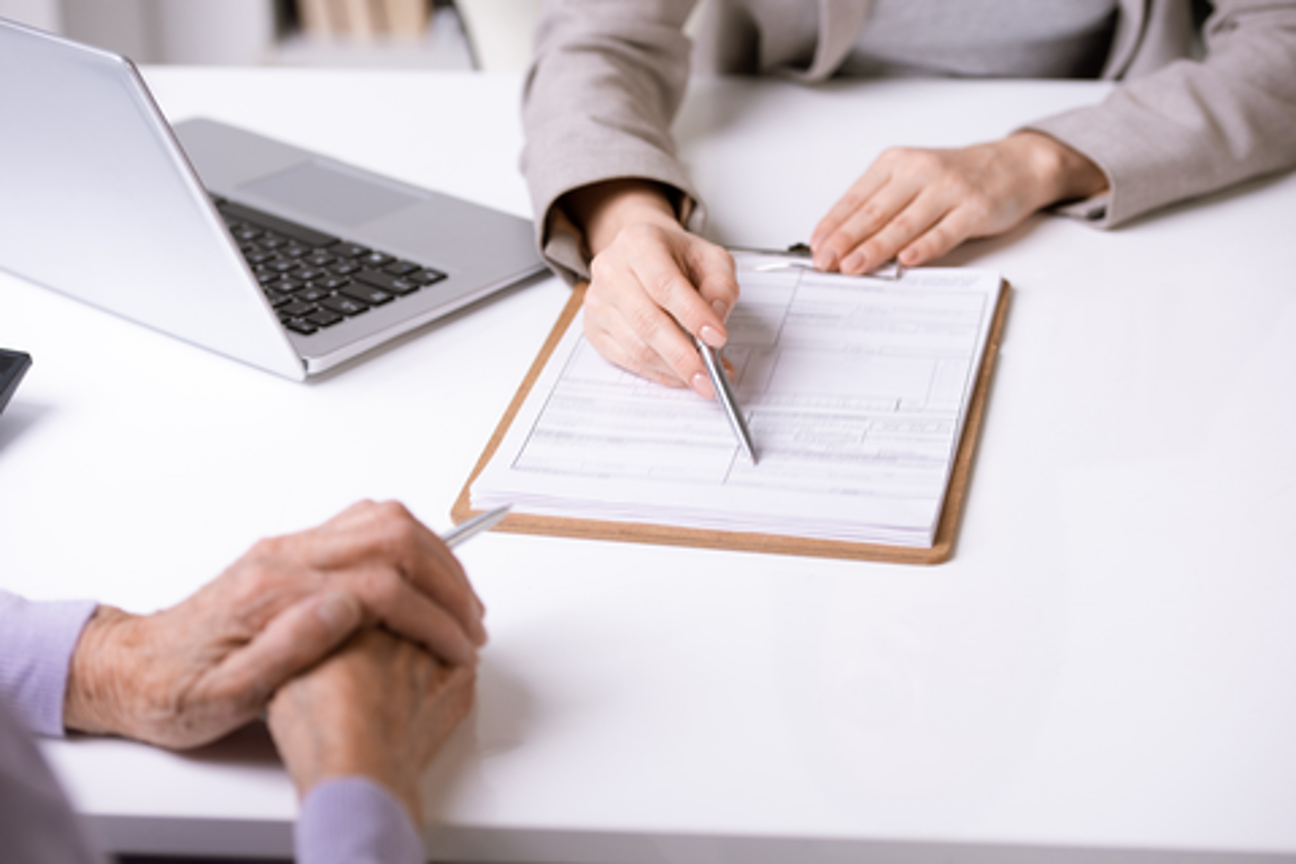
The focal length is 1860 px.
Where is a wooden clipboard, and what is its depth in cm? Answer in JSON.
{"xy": [749, 535], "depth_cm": 82.5}
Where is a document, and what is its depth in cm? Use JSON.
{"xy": [800, 406], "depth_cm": 89.5}
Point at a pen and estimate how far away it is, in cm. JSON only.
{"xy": [727, 398], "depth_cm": 87.4}
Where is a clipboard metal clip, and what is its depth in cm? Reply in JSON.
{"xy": [808, 265], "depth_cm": 102.5}
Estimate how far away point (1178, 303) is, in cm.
98.9
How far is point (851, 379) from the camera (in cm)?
91.5
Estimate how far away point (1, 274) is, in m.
1.05
